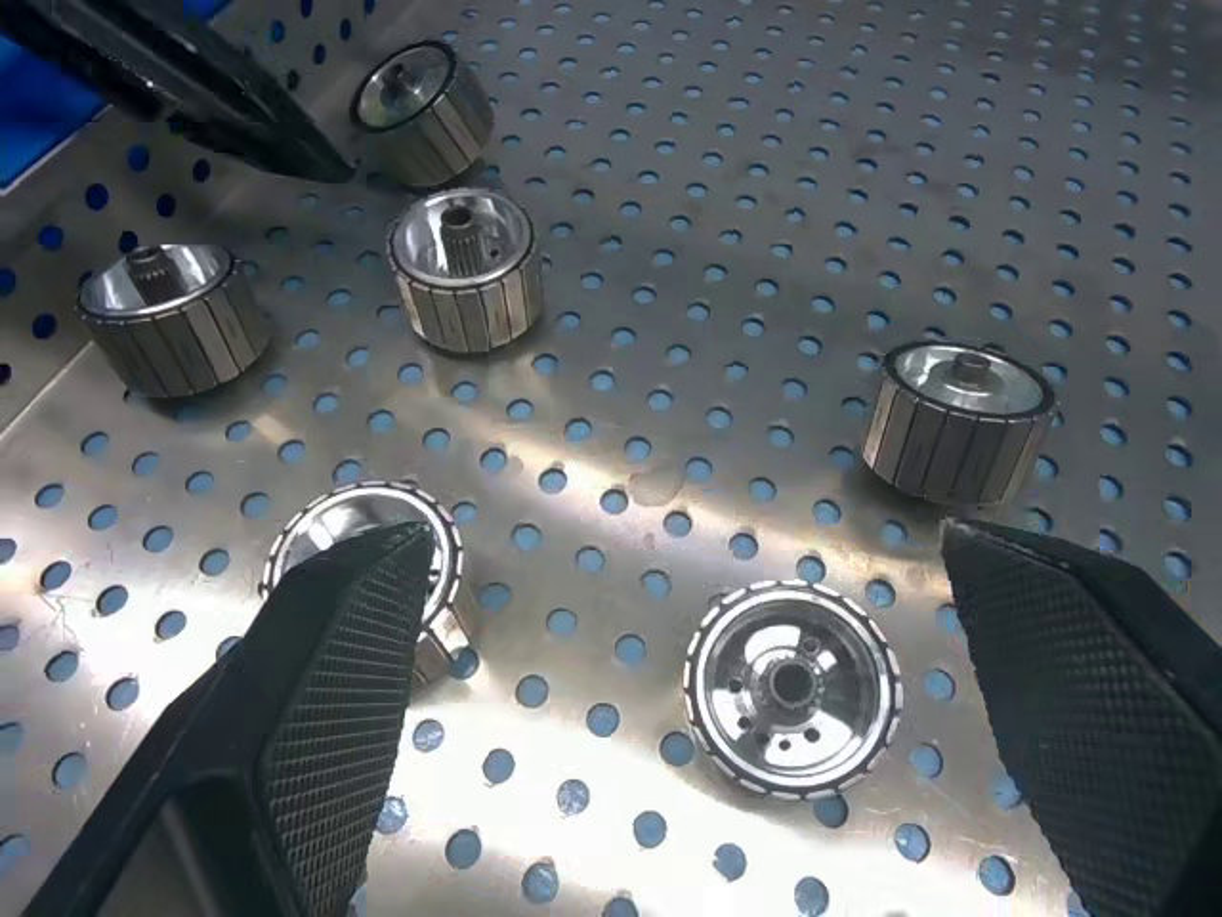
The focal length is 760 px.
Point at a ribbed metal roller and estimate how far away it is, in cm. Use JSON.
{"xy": [350, 511], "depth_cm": 15.0}
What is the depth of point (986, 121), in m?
0.256
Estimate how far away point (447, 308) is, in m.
0.184
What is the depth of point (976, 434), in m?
0.154
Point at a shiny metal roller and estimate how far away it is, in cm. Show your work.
Location: (464, 247)
Edges: (445, 192), (493, 349)
Apparent size = √((493 − 445)² + (349 − 192)²) = 164 px
Physical size ≈ 4.2 cm
Depth = focal length × physical size ÷ apparent size = 760 × 4.2 ÷ 164 = 19.5 cm
